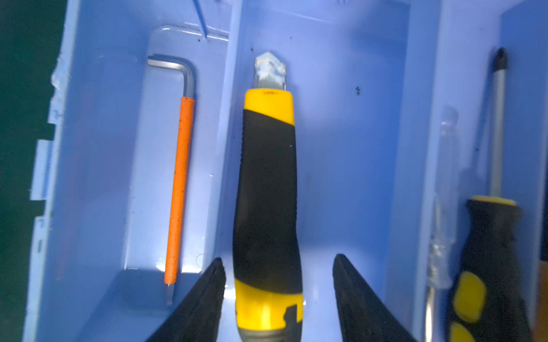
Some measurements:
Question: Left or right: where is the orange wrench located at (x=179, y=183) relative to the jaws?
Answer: left

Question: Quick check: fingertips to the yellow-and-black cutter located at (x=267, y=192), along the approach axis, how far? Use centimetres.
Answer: 2.4 centimetres

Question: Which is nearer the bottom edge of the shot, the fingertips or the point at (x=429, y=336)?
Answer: the point at (x=429, y=336)

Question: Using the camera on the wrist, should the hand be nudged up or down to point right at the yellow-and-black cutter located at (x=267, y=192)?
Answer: up

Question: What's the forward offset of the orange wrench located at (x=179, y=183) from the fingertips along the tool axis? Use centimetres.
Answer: 8.7 centimetres

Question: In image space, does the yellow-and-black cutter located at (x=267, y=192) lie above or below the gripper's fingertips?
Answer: above

